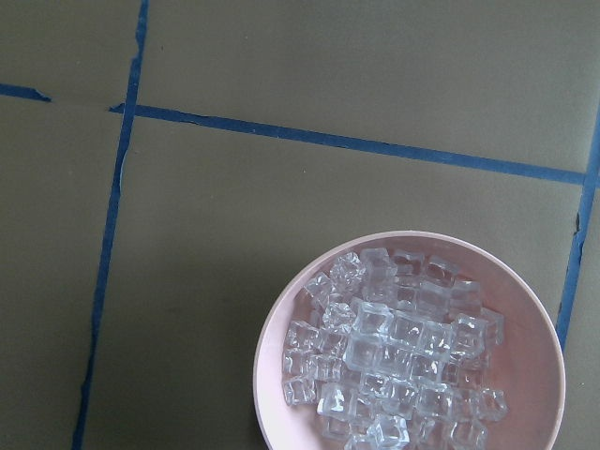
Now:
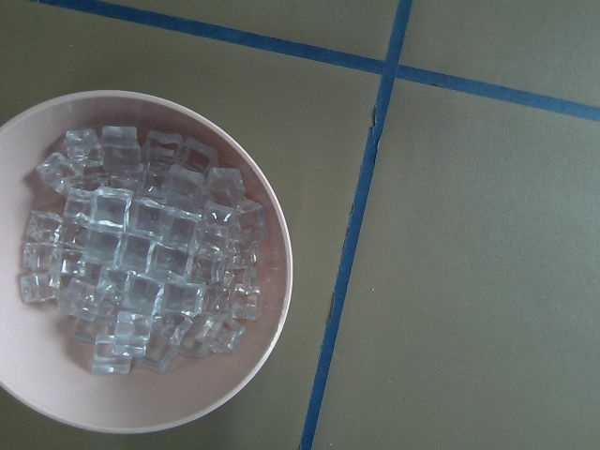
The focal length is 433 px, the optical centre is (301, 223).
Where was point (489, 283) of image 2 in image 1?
out of view
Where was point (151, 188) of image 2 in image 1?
[402, 301]
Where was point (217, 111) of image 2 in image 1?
[433, 222]
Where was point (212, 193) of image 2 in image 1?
[457, 304]
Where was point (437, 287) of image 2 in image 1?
out of view
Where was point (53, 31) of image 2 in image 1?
[290, 161]
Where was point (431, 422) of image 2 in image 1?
out of view
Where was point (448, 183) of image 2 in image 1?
out of view
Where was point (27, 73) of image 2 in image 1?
[266, 197]
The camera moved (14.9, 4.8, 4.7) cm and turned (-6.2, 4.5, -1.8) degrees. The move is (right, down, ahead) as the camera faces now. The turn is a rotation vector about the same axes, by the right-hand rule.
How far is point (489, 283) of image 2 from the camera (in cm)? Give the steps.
Same point in image 1: out of view, so can't triangulate
Estimated depth ≈ 35.2 cm
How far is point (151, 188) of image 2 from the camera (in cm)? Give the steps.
Same point in image 1: (402, 301)
Lens distortion: small
With the camera's turn undone = (402, 301) rotated by (6.2, -4.5, 1.8) degrees = (364, 255)
Shift in x = 364 - 151 = 213 px
Pixels from centre = 364 - 301 = 63 px
Depth = (focal length × move right - pixels from centre × move ahead) / shift = (433 × 14.9 - 63 × 4.7) / 213 = (6451.7 - 296.1) / 213 = 6155.6 / 213 = 28.9 cm
